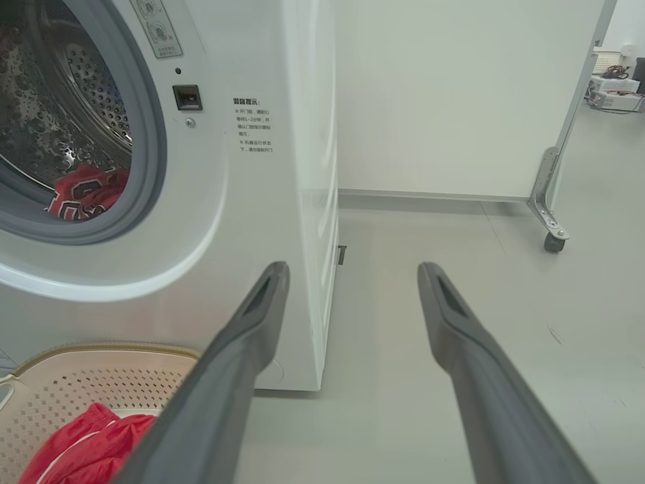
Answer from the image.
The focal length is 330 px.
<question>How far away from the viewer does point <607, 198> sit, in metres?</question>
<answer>Approx. 1.028 m.</answer>
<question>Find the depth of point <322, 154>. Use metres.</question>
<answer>Approx. 0.446 m.</answer>
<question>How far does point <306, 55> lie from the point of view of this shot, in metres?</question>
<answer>Approx. 0.301 m.</answer>
